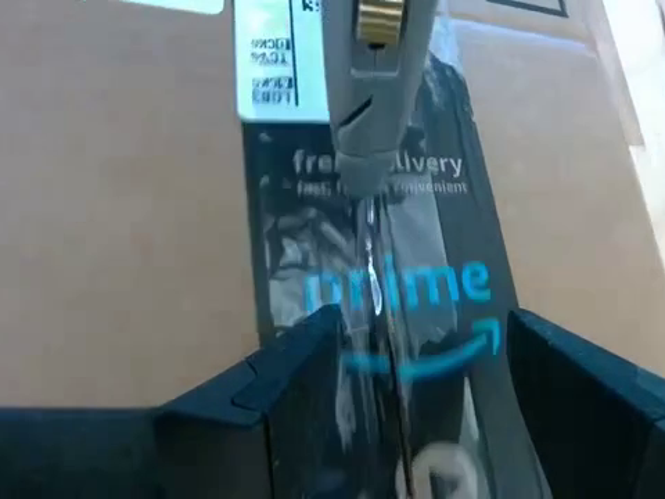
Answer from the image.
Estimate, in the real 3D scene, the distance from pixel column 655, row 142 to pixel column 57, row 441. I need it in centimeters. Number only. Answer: 40.2
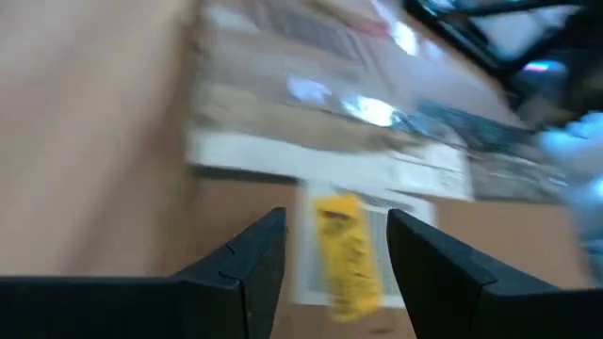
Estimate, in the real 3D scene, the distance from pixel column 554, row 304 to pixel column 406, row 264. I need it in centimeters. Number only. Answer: 4.8
